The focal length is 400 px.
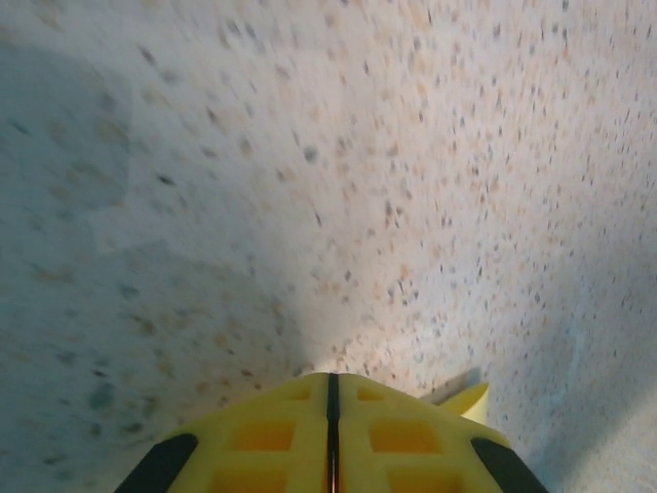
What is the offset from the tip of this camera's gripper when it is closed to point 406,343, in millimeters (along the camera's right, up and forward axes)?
(22, 5, 27)

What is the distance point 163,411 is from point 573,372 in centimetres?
19.8

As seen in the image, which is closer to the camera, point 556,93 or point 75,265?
point 75,265

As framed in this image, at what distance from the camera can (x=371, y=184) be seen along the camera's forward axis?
9.9 centimetres

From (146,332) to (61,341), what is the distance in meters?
0.014

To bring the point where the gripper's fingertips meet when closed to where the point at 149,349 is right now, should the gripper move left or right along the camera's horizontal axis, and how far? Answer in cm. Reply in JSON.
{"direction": "left", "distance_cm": 3.6}

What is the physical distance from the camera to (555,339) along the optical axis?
179 millimetres

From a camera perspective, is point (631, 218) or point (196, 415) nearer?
point (196, 415)

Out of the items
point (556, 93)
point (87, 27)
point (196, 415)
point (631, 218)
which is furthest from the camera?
point (631, 218)

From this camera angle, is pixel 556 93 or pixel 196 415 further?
pixel 556 93

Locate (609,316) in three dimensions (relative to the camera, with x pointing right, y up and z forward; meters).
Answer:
(0.150, -0.038, 0.212)

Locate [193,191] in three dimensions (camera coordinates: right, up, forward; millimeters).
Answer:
(-25, 10, 75)

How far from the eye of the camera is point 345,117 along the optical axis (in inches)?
3.59

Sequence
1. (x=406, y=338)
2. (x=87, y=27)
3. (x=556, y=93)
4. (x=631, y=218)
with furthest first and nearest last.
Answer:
1. (x=631, y=218)
2. (x=556, y=93)
3. (x=406, y=338)
4. (x=87, y=27)

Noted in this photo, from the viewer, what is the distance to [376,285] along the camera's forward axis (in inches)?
4.24

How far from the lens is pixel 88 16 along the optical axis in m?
0.061

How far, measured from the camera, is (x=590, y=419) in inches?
8.95

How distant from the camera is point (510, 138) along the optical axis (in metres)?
0.129

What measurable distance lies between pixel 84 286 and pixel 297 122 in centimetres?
5.1

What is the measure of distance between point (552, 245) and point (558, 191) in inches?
0.86

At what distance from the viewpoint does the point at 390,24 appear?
0.305 feet

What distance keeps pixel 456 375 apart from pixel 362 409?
79 millimetres

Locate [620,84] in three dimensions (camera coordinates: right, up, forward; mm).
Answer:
(122, 67, 165)

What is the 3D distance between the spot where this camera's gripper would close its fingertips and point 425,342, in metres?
0.043

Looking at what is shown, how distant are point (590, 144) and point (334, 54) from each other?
5.09 inches

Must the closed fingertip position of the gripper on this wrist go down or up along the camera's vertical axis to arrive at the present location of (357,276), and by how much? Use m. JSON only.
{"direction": "up", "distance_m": 0.026}

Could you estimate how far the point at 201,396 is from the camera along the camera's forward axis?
8.5 cm
